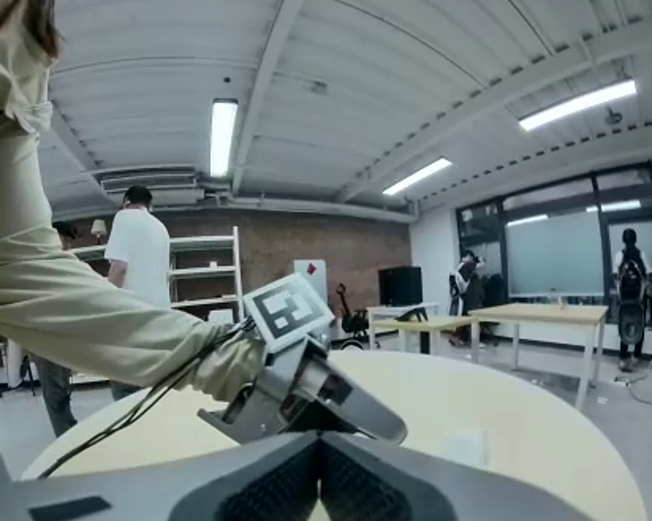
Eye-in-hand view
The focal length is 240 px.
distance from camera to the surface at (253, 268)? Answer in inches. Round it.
158
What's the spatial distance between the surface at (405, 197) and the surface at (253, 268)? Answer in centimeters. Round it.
343
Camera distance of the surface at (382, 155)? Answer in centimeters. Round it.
351
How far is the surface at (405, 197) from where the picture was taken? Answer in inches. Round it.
199
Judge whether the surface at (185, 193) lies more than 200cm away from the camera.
yep
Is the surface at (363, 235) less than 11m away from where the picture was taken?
yep
